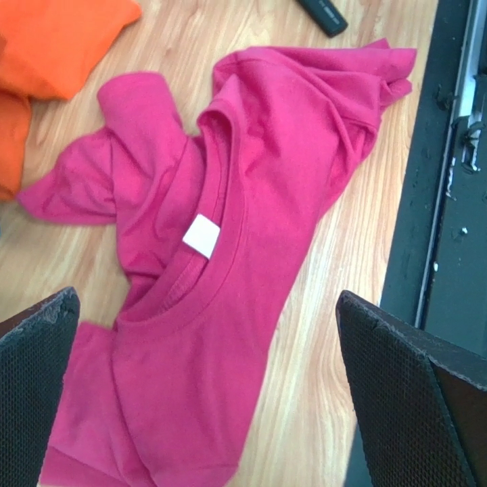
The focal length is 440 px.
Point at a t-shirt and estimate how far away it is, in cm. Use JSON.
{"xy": [165, 373], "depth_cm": 34.5}
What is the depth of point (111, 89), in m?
0.416
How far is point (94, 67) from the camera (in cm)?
46.4
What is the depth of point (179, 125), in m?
0.401
